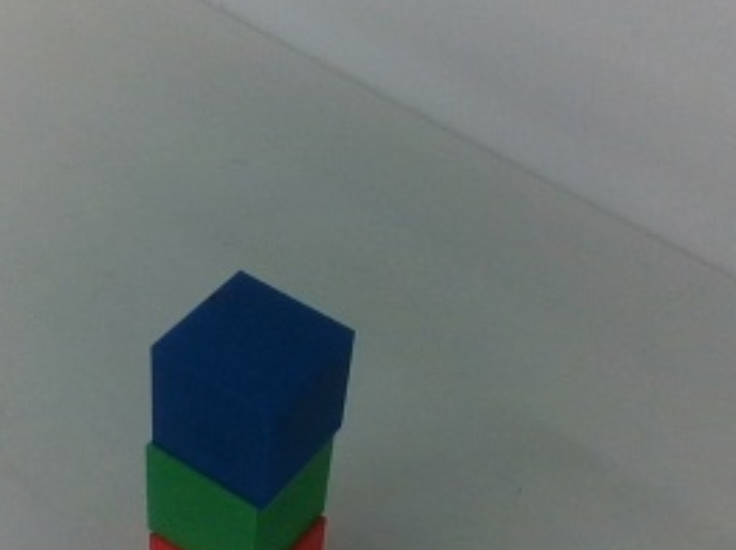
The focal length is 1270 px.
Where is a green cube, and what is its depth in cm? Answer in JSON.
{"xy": [238, 534], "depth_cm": 45.9}
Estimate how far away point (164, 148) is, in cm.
75.0
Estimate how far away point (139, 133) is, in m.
0.759
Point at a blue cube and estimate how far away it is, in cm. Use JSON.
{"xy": [249, 362], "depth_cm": 42.6}
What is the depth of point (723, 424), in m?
0.624
